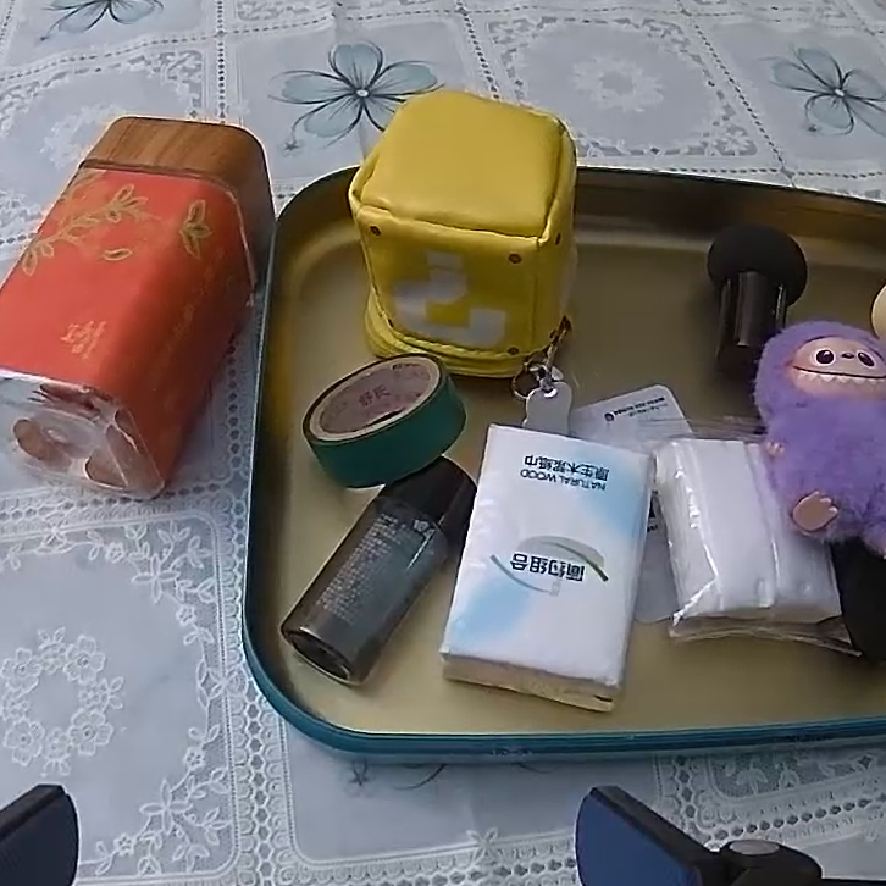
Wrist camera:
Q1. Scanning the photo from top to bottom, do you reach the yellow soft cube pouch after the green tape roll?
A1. no

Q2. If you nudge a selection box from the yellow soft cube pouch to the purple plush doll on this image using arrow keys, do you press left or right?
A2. right

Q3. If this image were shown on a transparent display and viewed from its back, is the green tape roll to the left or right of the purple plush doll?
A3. right

